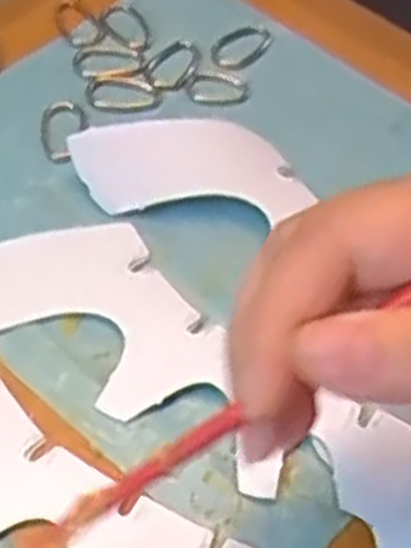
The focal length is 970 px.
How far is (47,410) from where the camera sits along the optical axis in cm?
34.3

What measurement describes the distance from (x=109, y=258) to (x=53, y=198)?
42mm

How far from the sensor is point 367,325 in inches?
8.42

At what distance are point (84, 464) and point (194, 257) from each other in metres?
0.101

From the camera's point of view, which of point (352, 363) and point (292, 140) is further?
point (292, 140)

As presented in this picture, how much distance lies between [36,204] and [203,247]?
0.072m

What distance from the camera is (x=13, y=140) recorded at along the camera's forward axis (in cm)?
42.0

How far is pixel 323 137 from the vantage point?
1.474 ft

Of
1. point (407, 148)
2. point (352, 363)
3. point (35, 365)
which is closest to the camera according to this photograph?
point (352, 363)

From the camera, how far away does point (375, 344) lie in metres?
0.212

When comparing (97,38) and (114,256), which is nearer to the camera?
(114,256)

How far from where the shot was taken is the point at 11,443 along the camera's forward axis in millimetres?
332

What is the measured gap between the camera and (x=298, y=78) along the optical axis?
466 mm

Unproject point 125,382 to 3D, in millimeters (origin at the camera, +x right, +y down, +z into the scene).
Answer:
(-29, 39, 352)

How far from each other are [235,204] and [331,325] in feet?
0.607

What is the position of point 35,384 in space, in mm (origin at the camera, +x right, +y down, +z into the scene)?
(-62, 40, 351)

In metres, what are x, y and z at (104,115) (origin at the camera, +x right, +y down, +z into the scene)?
(-0.045, -0.071, 0.435)

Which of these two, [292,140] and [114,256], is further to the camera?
[292,140]

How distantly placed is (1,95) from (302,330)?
0.874 ft

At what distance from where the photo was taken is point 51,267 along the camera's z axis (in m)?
0.373

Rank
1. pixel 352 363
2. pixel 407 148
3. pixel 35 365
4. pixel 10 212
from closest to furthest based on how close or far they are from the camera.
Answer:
pixel 352 363 < pixel 35 365 < pixel 10 212 < pixel 407 148

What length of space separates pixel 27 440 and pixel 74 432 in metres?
0.017

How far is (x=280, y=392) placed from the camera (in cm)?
21.8
